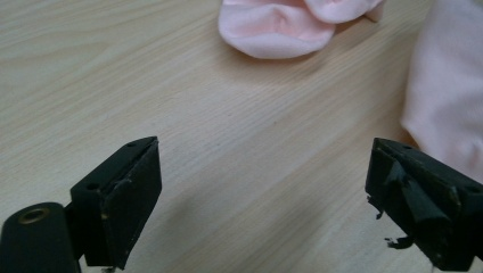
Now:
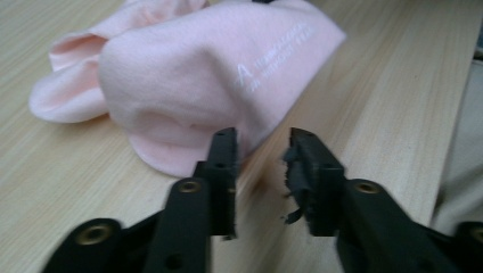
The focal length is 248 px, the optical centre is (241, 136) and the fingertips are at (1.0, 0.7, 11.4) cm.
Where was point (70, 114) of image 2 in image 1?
[254, 47]
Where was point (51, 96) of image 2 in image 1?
[239, 25]
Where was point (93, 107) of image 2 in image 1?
[275, 49]
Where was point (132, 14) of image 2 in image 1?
out of view
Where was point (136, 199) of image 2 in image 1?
[288, 143]
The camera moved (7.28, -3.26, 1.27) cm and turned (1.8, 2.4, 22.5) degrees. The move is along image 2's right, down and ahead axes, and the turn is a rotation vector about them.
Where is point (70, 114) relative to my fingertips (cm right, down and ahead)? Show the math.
Match in image 1: (254, 47)
Lens distortion: small
Without the rotation = (254, 47) rotated by (-1.8, -2.4, -22.5) degrees = (211, 59)
Parallax in x = 211 - 70 = 141 px
Pixels from centre = 211 - 241 = -30 px
Depth = (focal length * move right - pixels from centre * move ahead) / parallax = (248 * 7.28 - (-30) * 1.27) / 141 = (1805.44 - (-38.1)) / 141 = 1843.54 / 141 = 13.1 cm
Right of the camera ≈ -9.2 cm
Down from the camera ≈ -1.2 cm
From the fingertips = (right, down, depth) - fingertips = (-9.2, -1.2, 13.1) - (1.0, 0.7, 11.4) = (-10.2, -1.9, 1.7) cm
Would closing now pinch that exact spot? no
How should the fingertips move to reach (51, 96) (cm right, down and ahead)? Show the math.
Match in image 1: (239, 25)
Lens distortion: small
Without the rotation = (239, 25) rotated by (-1.8, -2.4, -22.5) degrees = (188, 45)
Parallax in x = 188 - 51 = 137 px
Pixels from centre = 188 - 241 = -53 px
Depth = (focal length * move right - pixels from centre * move ahead) / parallax = (248 * 7.28 - (-53) * 1.27) / 137 = (1805.44 - (-67.31)) / 137 = 1872.75 / 137 = 13.7 cm
Right of the camera = (x - centre x) * depth / focal length = (51 - 241) * 13.7 / 248 = -10.5 cm
Down from the camera = (y - centre y) * depth / focal length = (96 - 136) * 13.7 / 248 = -2.2 cm
From the fingertips = (right, down, depth) - fingertips = (-10.5, -2.2, 13.7) - (1.0, 0.7, 11.4) = (-11.5, -2.9, 2.3) cm
Would closing now pinch that exact spot? no
